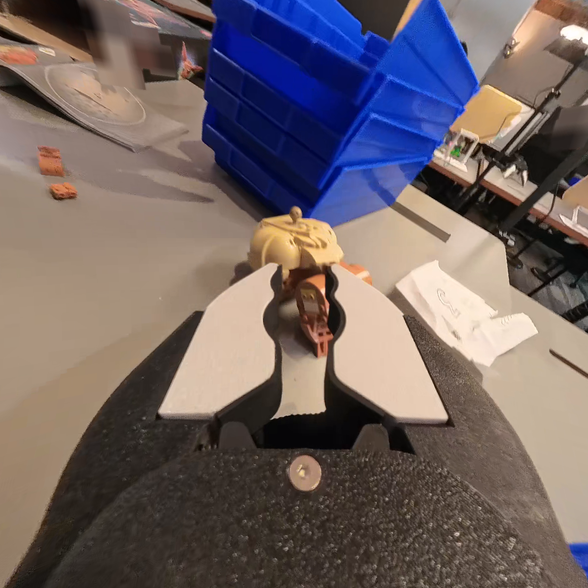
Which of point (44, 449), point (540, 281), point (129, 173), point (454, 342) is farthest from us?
point (540, 281)

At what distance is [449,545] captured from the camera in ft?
0.14

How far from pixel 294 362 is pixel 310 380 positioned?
0.061 ft

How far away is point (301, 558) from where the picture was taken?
0.04 m

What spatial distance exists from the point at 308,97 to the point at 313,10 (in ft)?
0.67

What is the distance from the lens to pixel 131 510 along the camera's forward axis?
47 millimetres

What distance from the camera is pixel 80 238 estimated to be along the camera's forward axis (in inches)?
9.17

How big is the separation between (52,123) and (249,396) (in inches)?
17.14

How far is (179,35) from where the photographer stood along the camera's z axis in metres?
0.51

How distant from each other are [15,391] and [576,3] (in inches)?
309.47

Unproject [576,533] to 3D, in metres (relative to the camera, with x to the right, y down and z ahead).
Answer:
(0.301, 0.254, 0.283)

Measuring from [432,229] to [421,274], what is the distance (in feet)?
0.76

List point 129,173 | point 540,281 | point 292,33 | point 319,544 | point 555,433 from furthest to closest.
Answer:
point 540,281
point 555,433
point 129,173
point 292,33
point 319,544

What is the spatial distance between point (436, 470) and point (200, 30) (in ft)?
2.83

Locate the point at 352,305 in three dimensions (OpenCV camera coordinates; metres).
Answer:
(0.022, 0.004, 0.098)

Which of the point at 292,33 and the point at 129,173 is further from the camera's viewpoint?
the point at 129,173

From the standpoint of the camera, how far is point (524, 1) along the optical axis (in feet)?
14.61

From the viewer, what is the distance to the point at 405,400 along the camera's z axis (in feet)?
0.22

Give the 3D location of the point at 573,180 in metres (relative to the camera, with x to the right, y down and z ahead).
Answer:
(3.302, -1.342, 2.991)

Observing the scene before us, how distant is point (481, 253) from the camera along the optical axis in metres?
0.50

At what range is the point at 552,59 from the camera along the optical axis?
14.636ft

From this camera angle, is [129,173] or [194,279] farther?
[129,173]

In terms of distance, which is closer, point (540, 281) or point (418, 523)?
point (418, 523)
